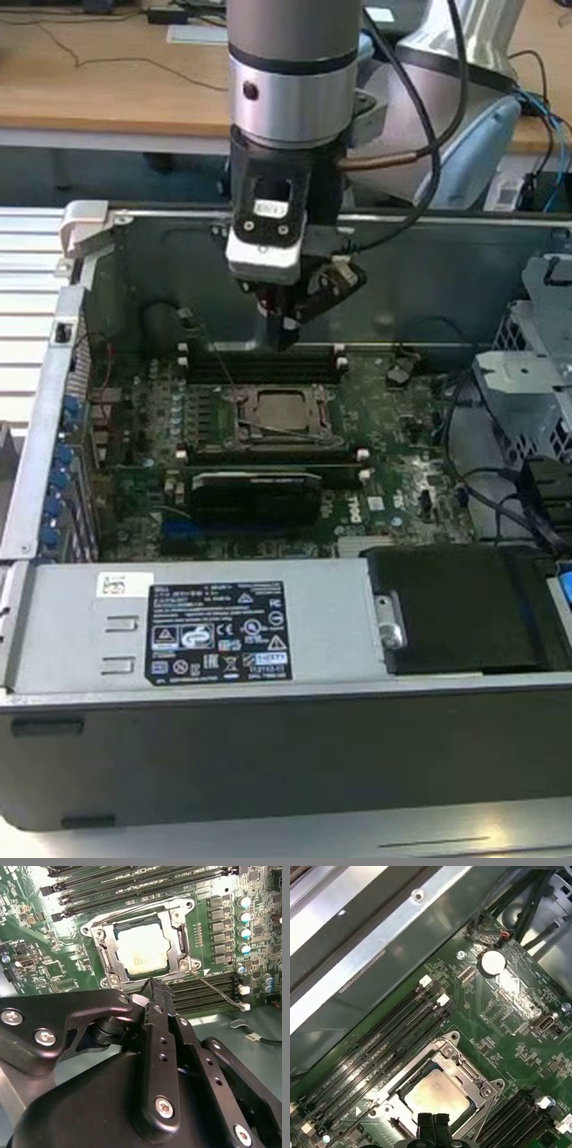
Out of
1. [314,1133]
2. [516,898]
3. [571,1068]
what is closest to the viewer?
[314,1133]

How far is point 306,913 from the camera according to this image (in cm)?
26.1

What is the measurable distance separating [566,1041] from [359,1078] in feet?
0.590

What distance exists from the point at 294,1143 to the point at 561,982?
273 mm

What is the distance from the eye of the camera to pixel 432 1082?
22.8 centimetres

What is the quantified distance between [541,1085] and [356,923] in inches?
8.43

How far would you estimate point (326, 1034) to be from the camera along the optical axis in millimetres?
181

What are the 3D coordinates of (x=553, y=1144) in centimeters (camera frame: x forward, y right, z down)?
(21.4, 9.4, 10.5)

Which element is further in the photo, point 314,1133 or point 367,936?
point 314,1133

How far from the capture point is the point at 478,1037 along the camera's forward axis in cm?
24.2

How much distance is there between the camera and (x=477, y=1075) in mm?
233

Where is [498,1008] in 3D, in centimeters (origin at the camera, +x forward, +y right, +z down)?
(24.5, 5.7, 0.1)

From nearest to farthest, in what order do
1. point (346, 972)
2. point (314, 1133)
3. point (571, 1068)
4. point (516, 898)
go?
point (346, 972) → point (314, 1133) → point (571, 1068) → point (516, 898)

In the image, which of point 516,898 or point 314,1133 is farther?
point 516,898

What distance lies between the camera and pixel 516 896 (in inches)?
10.48

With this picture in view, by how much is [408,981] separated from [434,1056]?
2.61 inches

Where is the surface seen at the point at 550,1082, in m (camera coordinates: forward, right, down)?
(0.243, 0.102, 0.064)

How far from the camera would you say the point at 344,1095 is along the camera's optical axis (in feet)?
0.755

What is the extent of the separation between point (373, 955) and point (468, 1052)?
0.547 ft

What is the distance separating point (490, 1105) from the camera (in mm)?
234

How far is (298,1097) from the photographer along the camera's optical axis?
0.227 metres

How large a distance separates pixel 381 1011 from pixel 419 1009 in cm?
3.3
